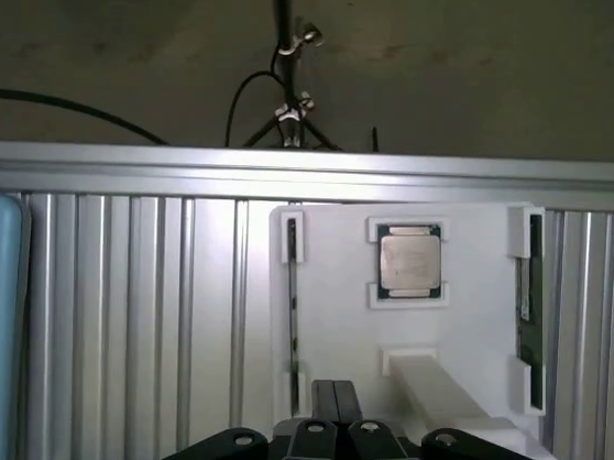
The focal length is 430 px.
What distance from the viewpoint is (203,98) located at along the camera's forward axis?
117.1 cm

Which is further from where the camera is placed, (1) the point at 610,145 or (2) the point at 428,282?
(1) the point at 610,145

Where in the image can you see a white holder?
(336, 327)

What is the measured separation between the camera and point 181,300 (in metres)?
0.322

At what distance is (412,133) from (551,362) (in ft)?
3.060

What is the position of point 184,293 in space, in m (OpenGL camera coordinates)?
(-0.091, -0.047, -0.322)

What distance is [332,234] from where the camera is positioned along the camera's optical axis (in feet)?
1.039

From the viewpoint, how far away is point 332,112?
3.892ft

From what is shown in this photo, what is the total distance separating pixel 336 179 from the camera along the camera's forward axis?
325mm

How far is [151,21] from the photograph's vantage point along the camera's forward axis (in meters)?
1.172

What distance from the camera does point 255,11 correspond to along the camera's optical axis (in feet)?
3.875

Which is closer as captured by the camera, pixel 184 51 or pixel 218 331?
pixel 218 331

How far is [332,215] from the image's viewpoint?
317mm

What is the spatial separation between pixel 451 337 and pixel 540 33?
1225 mm

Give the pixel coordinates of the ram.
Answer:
[525, 294]

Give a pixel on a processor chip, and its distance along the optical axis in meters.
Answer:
(409,263), 0.304 meters

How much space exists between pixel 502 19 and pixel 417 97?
13.06 inches

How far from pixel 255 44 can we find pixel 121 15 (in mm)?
376

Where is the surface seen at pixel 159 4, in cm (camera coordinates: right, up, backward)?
(-40.5, 61.7, -117.3)

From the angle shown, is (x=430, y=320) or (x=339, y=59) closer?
(x=430, y=320)
